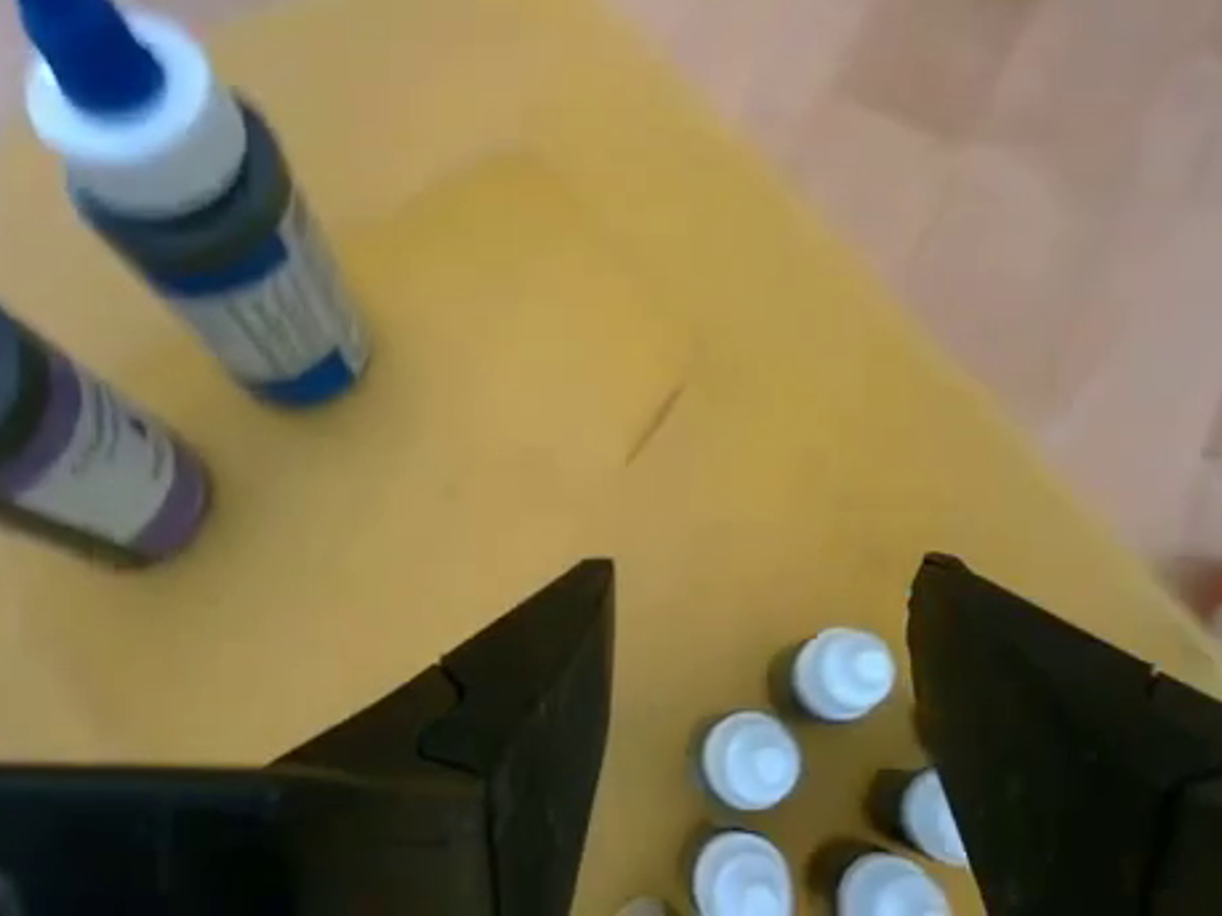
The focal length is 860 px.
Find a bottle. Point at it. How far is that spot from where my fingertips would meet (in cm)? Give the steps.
Where the fingertips would meet: at (735, 597), depth ≈ 11.0 cm
Bottle: at (182, 193), depth ≈ 13.5 cm
Forward = object depth − fingertip depth = 13.5 − 11.0 = 2.5 cm
Right of the fingertips ≈ -8.5 cm
Down from the fingertips ≈ -5.9 cm
Straight-line distance = √(forward² + right² + down²) = √(2.5² + (-8.5)² + (-5.9)²) = 10.6 cm
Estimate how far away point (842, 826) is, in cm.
19.3
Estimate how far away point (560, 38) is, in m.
0.26
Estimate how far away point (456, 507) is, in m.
0.21
